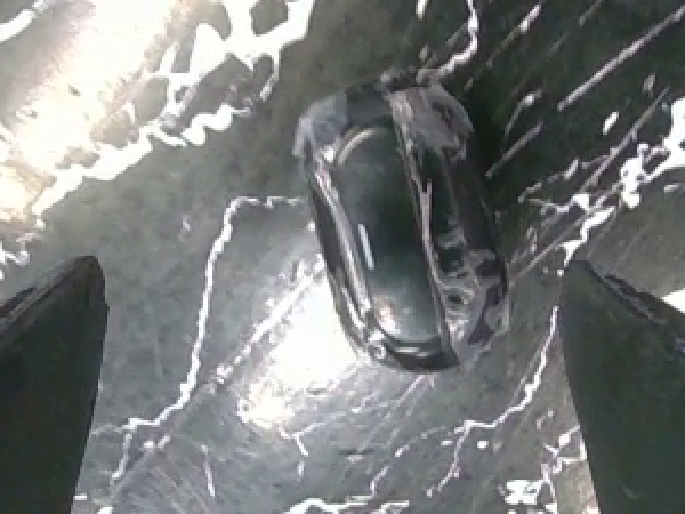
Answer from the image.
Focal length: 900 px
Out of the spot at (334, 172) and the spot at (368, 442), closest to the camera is the spot at (334, 172).
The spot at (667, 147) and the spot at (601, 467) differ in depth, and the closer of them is the spot at (601, 467).
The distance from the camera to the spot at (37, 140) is 22.7 centimetres.
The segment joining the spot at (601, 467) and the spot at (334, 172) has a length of 9.6 centimetres.
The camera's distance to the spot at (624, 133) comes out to 20.4 centimetres.
